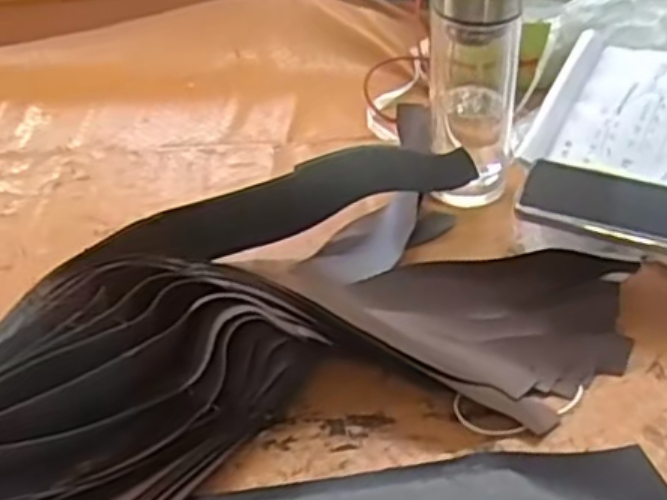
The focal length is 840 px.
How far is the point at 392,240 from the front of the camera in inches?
25.19

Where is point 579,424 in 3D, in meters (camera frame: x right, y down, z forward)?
(0.158, 0.112, 0.525)

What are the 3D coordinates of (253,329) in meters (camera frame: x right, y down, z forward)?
(-0.048, 0.049, 0.516)

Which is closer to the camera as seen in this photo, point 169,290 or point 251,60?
point 169,290

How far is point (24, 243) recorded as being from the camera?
701 millimetres

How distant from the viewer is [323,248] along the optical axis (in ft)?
2.221

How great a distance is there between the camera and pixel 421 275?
618 millimetres

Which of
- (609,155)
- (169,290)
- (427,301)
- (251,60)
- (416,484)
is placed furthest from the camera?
(251,60)

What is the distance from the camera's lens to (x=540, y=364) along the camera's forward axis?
562mm

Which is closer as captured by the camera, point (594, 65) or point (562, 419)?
point (562, 419)

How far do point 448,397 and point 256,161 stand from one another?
0.326 metres

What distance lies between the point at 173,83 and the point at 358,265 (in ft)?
1.418

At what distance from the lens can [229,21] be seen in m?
0.976

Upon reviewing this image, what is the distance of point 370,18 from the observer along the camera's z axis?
95.2 centimetres

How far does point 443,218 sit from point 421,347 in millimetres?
165

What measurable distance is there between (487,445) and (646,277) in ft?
0.694

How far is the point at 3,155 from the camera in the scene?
2.654ft

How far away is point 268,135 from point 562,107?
11.66 inches

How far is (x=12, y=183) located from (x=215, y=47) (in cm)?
30.7

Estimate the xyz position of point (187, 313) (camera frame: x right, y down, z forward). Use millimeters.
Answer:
(-87, 38, 514)

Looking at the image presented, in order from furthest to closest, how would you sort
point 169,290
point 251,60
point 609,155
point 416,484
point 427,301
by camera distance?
point 251,60 → point 609,155 → point 427,301 → point 169,290 → point 416,484

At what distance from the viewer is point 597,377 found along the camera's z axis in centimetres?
55.6
